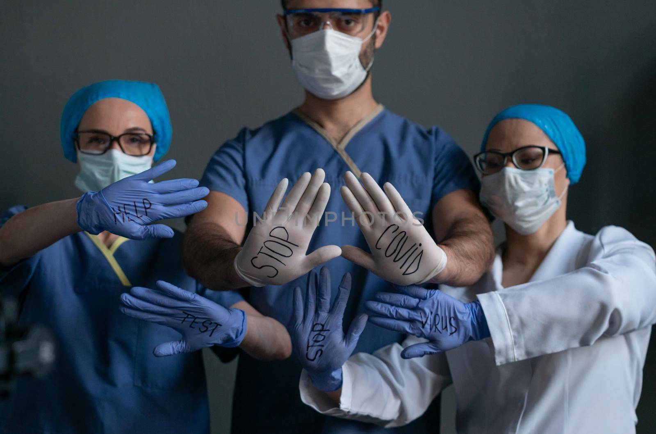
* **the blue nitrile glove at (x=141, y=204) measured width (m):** 0.098
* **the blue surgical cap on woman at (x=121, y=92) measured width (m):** 0.187
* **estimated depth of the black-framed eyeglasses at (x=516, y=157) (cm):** 166.2
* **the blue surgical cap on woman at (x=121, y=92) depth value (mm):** 1730
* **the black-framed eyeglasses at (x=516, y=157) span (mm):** 146
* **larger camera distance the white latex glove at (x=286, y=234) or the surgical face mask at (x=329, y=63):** surgical face mask
